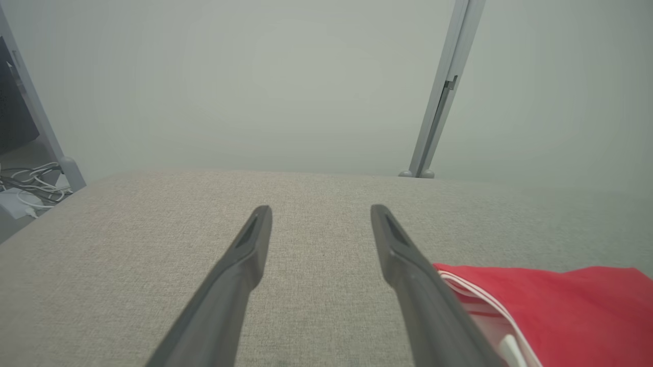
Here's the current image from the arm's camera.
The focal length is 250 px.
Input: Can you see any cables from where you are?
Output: Yes, at the left edge.
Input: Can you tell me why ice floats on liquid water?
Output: Ice floats because it is less dense than liquid water.
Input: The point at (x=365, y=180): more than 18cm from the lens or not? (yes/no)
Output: Yes.
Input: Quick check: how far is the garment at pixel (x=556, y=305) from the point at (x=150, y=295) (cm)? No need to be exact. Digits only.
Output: 31
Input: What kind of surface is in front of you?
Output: It is a flat, beige-grey surface with a fine, fabric-like texture.
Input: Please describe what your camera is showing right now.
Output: My two gripper fingers reach over a beige-grey surface with a red, fabric-like item with white edging at the lower right, some cables at the left, and a pale wall with a metal post behind.
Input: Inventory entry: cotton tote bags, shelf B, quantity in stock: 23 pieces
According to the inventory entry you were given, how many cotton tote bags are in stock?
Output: 23 pieces
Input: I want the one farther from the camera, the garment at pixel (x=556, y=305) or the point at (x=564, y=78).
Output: point at (x=564, y=78)
